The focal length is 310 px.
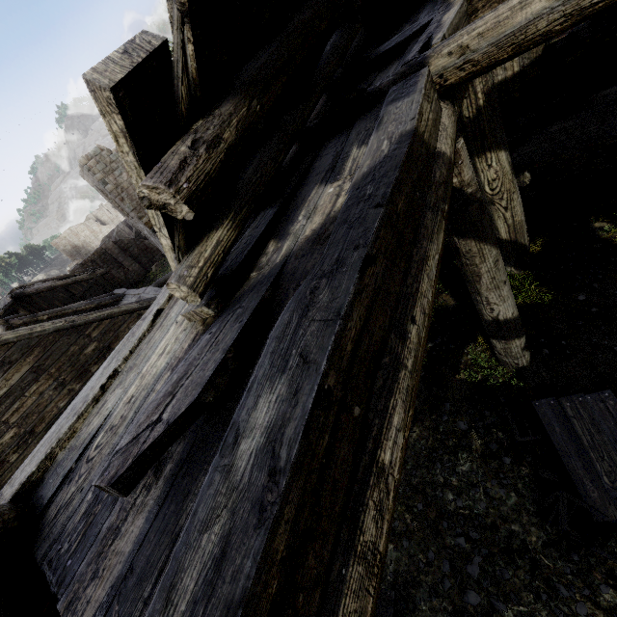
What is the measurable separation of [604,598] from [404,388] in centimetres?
605

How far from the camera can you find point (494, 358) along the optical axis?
6324 mm

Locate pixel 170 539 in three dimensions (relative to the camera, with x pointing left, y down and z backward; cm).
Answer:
(59, 98, -130)

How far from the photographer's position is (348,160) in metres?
2.74

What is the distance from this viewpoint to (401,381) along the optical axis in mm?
1579

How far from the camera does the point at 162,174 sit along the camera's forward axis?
1.29 metres

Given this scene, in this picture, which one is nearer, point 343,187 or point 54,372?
point 343,187

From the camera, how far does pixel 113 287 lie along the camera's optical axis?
27.0 metres

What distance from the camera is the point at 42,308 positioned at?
2447cm

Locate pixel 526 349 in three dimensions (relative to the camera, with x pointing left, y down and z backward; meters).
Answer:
(-4.03, 0.76, -5.70)

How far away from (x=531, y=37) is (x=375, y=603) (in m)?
3.88

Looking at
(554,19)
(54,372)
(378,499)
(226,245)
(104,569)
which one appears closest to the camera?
(378,499)

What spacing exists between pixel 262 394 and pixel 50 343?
1090cm

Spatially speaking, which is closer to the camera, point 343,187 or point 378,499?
point 378,499

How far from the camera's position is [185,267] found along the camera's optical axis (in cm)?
194

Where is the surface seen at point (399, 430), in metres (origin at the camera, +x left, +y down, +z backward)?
(-0.44, 0.58, -1.48)

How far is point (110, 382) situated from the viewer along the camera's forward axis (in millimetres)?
2807

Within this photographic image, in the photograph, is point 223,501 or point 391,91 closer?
point 223,501

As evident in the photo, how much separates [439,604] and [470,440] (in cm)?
294

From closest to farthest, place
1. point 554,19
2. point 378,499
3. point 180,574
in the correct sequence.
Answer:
1. point 180,574
2. point 378,499
3. point 554,19

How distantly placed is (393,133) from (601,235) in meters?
6.97

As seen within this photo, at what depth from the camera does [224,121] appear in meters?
1.49

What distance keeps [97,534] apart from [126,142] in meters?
1.92
